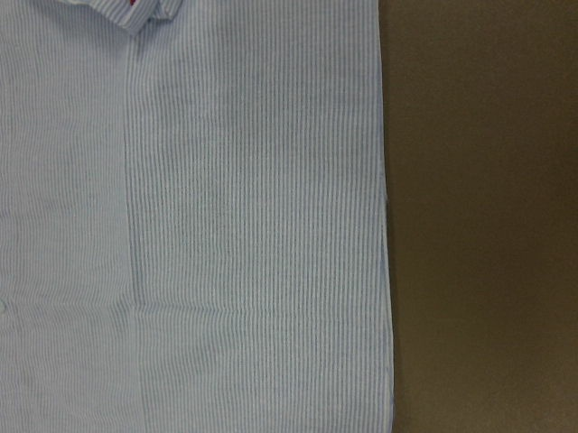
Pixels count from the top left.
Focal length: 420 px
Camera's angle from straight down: 17 degrees
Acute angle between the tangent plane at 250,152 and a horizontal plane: 1 degree
